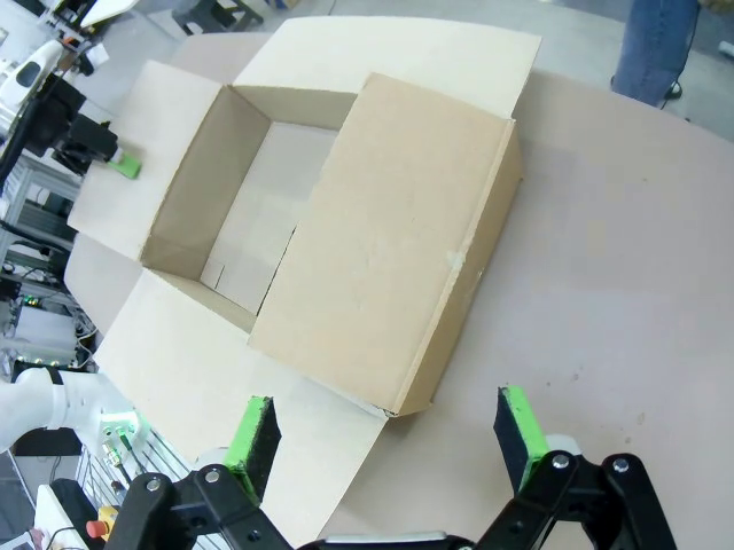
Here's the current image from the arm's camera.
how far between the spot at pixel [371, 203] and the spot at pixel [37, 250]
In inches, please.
That's roughly 92.6 in.
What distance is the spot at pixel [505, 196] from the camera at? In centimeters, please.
Around 34.8 cm.
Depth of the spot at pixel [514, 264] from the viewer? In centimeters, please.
The camera is 38.0 cm from the spot at pixel [514, 264].
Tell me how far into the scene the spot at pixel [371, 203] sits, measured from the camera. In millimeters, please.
300 mm from the camera.
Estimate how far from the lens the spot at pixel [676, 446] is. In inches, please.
11.1 in, roughly.
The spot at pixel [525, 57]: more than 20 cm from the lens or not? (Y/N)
Y.
